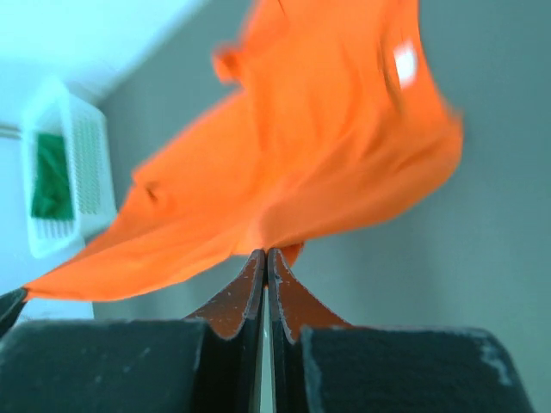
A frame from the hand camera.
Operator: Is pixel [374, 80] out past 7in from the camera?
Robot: Yes
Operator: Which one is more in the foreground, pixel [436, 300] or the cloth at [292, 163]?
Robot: Pretty sure it's pixel [436, 300].
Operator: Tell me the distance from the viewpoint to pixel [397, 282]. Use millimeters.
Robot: Approximately 393mm.
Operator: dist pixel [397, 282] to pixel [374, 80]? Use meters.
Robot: Estimated: 0.247m.
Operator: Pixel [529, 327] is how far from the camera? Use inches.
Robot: Looks like 12.6in.
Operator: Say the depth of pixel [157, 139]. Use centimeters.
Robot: 68.7cm or so.
